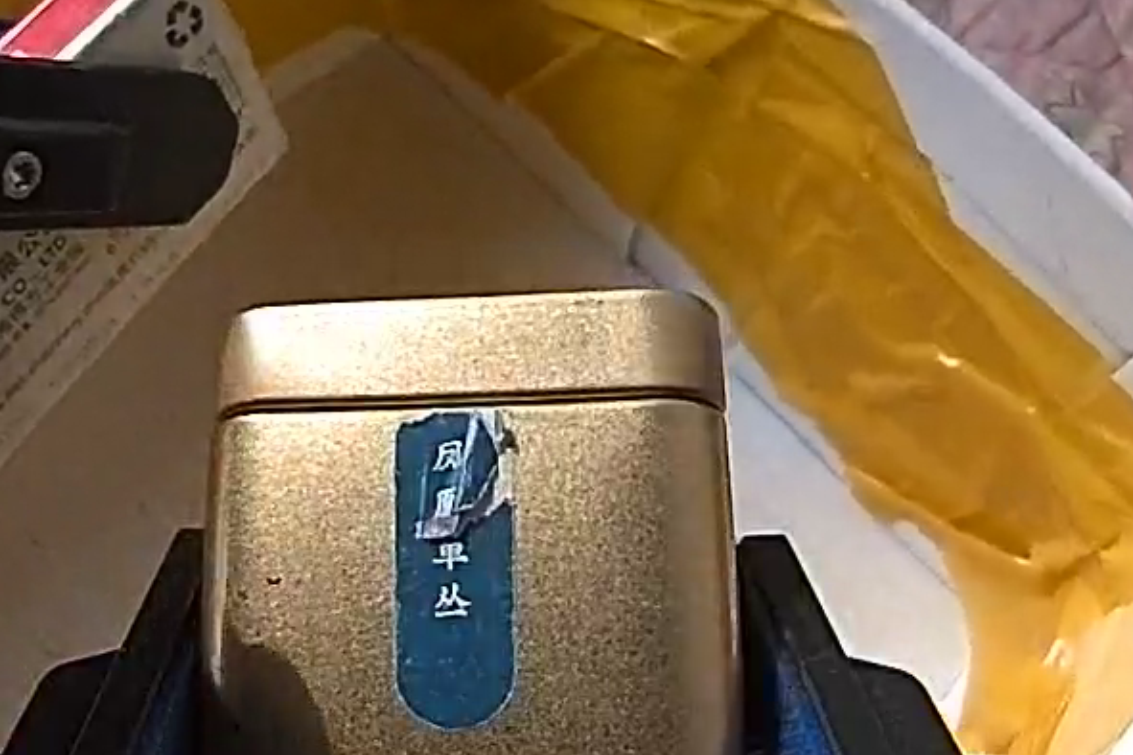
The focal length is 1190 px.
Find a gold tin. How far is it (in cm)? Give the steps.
Pixel: (470, 665)
Opposite edges: (206, 601), (733, 583)
Span in pixels = √((733 − 206)² + (601 − 583)²) = 527 px
Physical span ≈ 4.4 cm
Depth = focal length × physical span / span in pixels = 1190 × 4.4 / 527 = 9.9 cm
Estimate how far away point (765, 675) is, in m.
0.097
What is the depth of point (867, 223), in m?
0.206
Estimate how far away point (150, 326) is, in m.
0.266
